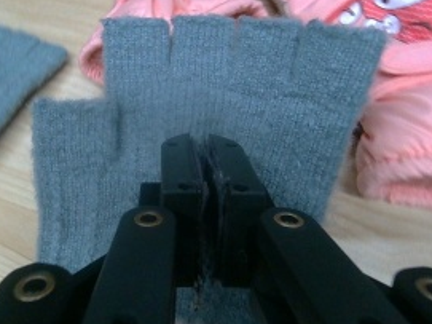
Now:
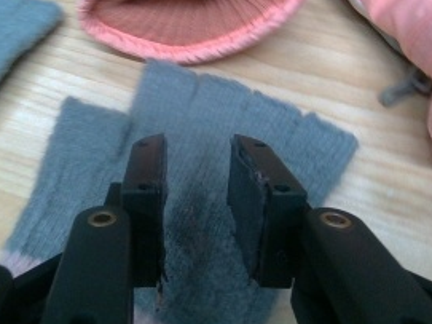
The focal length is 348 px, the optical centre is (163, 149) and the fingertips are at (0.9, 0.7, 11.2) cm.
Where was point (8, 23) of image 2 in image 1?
[23, 63]
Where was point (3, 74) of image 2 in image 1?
[18, 107]
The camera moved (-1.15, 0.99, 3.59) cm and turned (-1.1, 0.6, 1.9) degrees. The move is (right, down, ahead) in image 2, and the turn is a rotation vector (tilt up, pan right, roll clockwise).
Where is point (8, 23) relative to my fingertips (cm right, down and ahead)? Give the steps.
In image 1: (23, 63)
Lens distortion: small
Without the rotation = (23, 63) rotated by (1.1, -0.6, -1.9) degrees = (15, 60)
Parallax in y = 60 − 23 = 37 px
Pixels from centre = 60 − 149 = -89 px
Depth = (focal length × move down − pixels from centre × move ahead) ÷ parallax = (348 × 0.99 − (-89) × 3.59) ÷ 37 = (344.52 − (-319.51)) ÷ 37 = 664.03 ÷ 37 = 17.9 cm
Right of the camera = (x − centre x) × depth ÷ focal length = (8 − 163) × 17.9 ÷ 348 = -8.0 cm
Down from the camera = (y − centre y) × depth ÷ focal length = (23 − 149) × 17.9 ÷ 348 = -6.5 cm
Offset = (right, down, depth) − fingertips = (-8.0, -6.5, 17.9) − (0.9, 0.7, 11.2) = (-8.9, -7.2, 6.7) cm
If I closed now, would that point be between the fingertips? no
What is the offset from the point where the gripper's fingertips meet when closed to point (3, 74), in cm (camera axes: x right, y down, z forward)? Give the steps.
In image 1: (18, 107)
Lens distortion: small
Without the rotation = (18, 107) rotated by (1.1, -0.6, -1.9) degrees = (12, 105)
Parallax in y = 105 − 74 = 31 px
Pixels from centre = 105 − 149 = -44 px
Depth = (focal length × move down − pixels from centre × move ahead) ÷ parallax = (348 × 0.99 − (-44) × 3.59) ÷ 31 = (344.52 − (-157.96)) ÷ 31 = 502.48 ÷ 31 = 16.2 cm
Right of the camera = (x − centre x) × depth ÷ focal length = (3 − 163) × 16.2 ÷ 348 = -7.4 cm
Down from the camera = (y − centre y) × depth ÷ focal length = (74 − 149) × 16.2 ÷ 348 = -3.5 cm
Offset = (right, down, depth) − fingertips = (-7.4, -3.5, 16.2) − (0.9, 0.7, 11.2) = (-8.3, -4.2, 5.0) cm
If I closed now, would that point be between the fingertips? no
